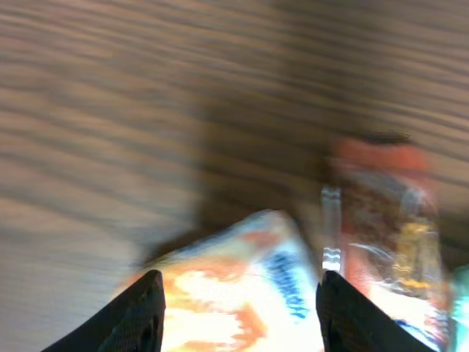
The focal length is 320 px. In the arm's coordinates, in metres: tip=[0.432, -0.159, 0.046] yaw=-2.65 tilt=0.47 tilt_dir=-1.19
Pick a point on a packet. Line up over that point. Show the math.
Packet: pixel (240, 280)
Going straight down, the gripper lands at: (232, 255)
Gap right in the picture ≈ 0.004 m
Gap up in the picture ≈ -0.010 m
Picture right, in the arm's axes = (cos(yaw), sin(yaw)) = (cos(-2.65), sin(-2.65)) = (-0.882, -0.472)
Picture up, in the arm's axes = (-sin(yaw), cos(yaw)) = (0.472, -0.882)
Move = gap right · picture right + gap up · picture up = 0.004 · (-0.882, -0.472) + (-0.010) · (0.472, -0.882) = (-0.008, 0.007) m
Goal = tip + move = (0.432, -0.159) + (-0.008, 0.007) = (0.424, -0.152) m
Length of the move = √((-0.008)² + 0.007²) = 0.011 m
Lined up already (within 0.02 m)? 0.011 < 0.02, so yes
